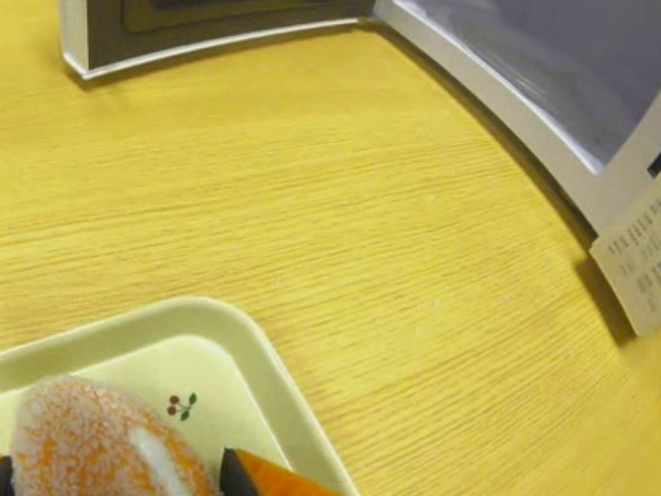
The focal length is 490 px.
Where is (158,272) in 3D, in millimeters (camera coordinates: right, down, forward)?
(-73, 12, 198)

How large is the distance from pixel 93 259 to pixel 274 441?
4.57 inches

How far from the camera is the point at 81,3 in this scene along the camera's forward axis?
0.674ft

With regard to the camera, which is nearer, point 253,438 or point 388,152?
point 253,438

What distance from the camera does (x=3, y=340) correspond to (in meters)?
0.151

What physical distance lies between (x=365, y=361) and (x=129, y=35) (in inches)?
9.39

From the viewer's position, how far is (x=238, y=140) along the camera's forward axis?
27.0cm

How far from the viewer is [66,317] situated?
0.553ft

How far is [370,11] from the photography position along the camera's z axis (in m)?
0.439

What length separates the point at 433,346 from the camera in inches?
9.03

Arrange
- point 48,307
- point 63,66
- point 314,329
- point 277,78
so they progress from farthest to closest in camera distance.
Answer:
point 277,78, point 63,66, point 314,329, point 48,307

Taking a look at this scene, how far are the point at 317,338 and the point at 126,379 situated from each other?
0.083m

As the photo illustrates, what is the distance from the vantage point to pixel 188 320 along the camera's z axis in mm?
182

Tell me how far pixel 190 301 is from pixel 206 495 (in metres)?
0.086

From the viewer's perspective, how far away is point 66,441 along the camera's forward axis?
108 mm

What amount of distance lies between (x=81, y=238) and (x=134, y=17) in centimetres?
15.6

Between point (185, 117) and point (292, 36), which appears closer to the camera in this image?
point (185, 117)

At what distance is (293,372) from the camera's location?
0.634 feet

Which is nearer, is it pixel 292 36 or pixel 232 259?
pixel 232 259

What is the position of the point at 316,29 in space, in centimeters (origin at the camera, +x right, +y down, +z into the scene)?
(0.6, -22.3, 41.0)

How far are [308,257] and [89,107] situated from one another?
0.163m

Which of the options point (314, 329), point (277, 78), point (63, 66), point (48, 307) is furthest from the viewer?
point (277, 78)

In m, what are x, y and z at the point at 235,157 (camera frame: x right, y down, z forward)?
(-0.050, -0.057, 0.260)
